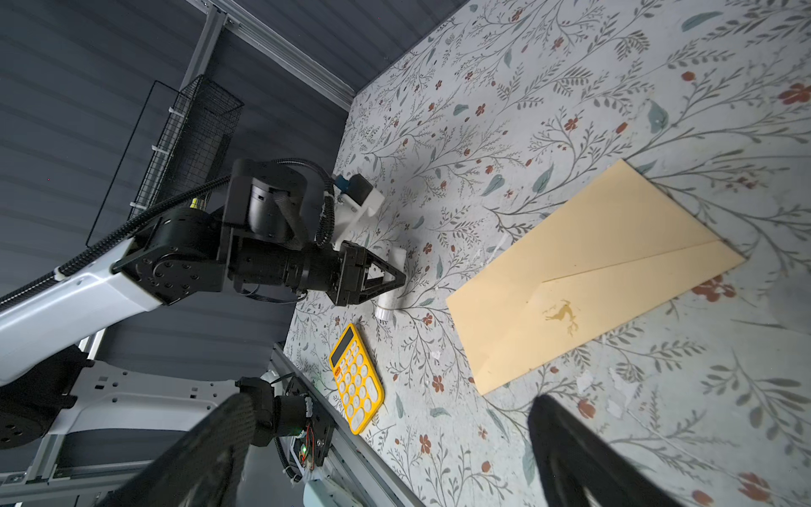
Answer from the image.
Operator: Moving the envelope only sideways to close the gap with the white glue-stick tube, does it go left or right? Format: JSON
Robot: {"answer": "left"}
Operator: Hit the envelope sideways toward the nearest side edge of the frame. Which way is that, right or left? Format: JSON
Robot: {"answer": "right"}
Operator: If the photo were a map with north at the top, would the envelope be south of the yellow calculator? Format: JSON
Robot: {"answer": "no"}
